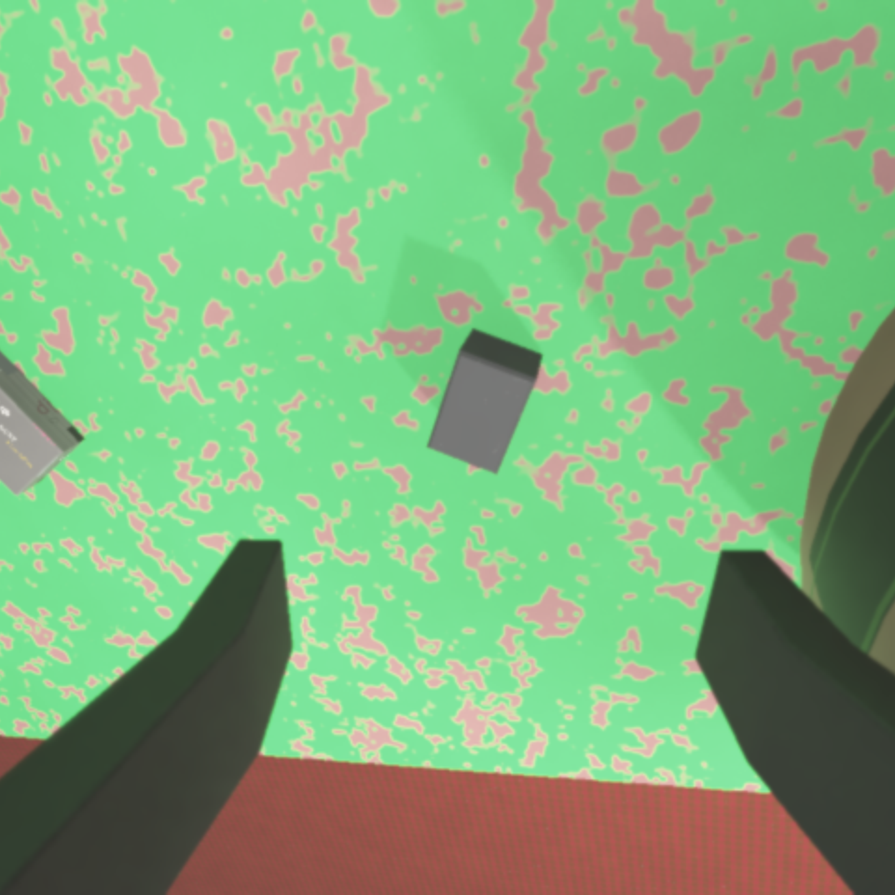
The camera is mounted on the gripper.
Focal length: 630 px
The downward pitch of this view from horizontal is 61°.
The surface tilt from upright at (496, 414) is 90°.
